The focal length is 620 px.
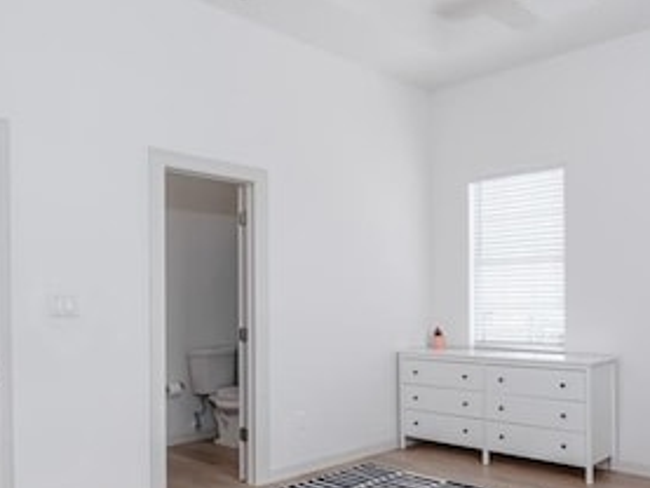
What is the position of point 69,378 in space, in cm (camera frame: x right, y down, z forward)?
(-125, 70, 338)

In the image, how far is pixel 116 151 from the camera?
3.65 m

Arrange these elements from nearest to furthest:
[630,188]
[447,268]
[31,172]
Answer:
[31,172], [630,188], [447,268]

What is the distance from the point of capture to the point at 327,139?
463 centimetres

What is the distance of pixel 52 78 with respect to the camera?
348 cm

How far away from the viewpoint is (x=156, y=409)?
3.63 metres

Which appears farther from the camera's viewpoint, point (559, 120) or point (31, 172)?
point (559, 120)

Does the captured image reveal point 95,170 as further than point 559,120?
No

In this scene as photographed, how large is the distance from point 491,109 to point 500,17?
835mm

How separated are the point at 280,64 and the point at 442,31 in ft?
3.94

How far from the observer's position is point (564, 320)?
4.28m

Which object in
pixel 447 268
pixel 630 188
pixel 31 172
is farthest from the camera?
pixel 447 268

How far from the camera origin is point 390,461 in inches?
173

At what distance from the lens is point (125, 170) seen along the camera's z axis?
3.67 metres

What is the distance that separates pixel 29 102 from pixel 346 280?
86.2 inches

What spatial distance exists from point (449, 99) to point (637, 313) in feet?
7.78

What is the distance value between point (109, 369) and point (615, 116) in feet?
11.6

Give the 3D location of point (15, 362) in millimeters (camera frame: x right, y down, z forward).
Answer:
(-1417, 582, 3221)

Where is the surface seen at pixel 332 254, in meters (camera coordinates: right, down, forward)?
(0.09, 0.09, 4.56)

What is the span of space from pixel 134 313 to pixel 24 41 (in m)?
1.41

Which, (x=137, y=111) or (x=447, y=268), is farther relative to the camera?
(x=447, y=268)

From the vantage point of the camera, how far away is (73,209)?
3483mm

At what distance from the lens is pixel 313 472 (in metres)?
4.20
